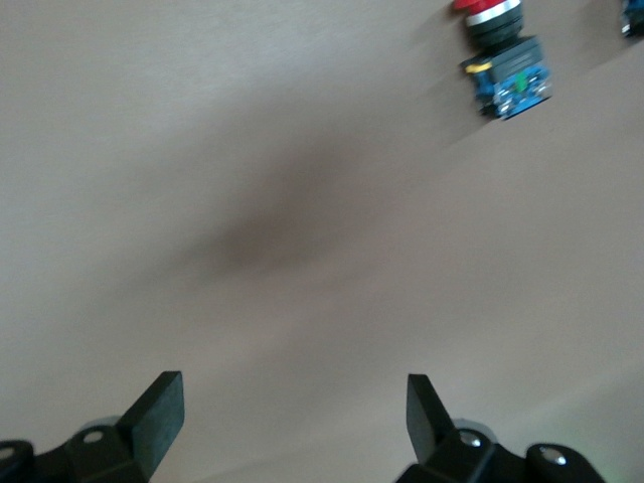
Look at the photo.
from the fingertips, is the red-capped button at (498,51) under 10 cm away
no

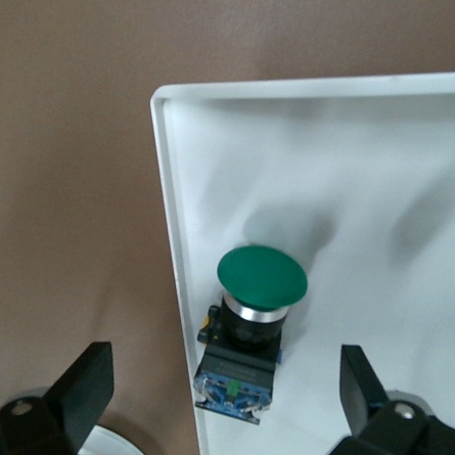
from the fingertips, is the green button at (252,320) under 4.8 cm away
yes

